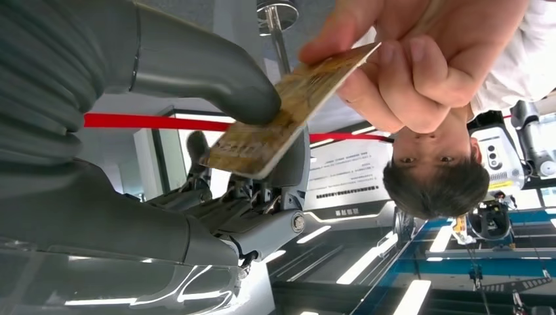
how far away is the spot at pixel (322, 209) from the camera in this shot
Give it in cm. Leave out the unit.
807

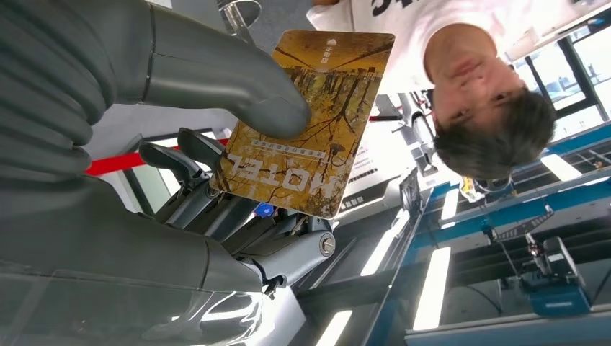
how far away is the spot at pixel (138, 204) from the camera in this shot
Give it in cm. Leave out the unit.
378

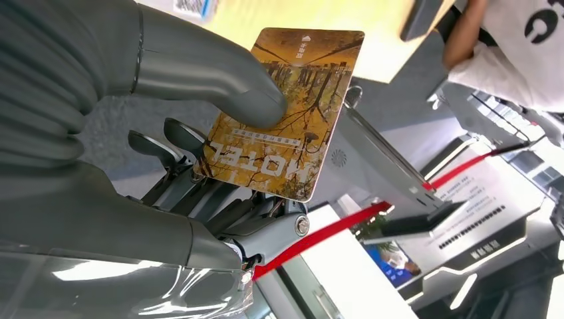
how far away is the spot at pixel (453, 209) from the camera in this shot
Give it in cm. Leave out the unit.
121

